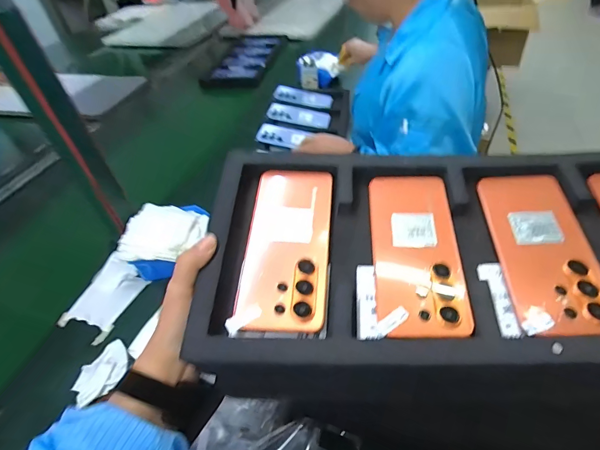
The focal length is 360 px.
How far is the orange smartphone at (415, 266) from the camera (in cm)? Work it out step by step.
Opposite edges: (415, 176), (426, 338)
Actual span parallel to the image plane ≈ 15.2 cm
Apparent span = √((426 - 415)² + (338 - 176)²) = 162 px
Distance = focal length · actual span / apparent span = 360 · 15.2 / 162 = 33.8 cm
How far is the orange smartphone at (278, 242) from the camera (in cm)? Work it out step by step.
Opposite edges: (283, 170), (275, 331)
Actual span parallel to the image plane ≈ 15.5 cm
Apparent span = √((283 - 275)² + (331 - 170)²) = 161 px
Distance = focal length · actual span / apparent span = 360 · 15.5 / 161 = 34.7 cm
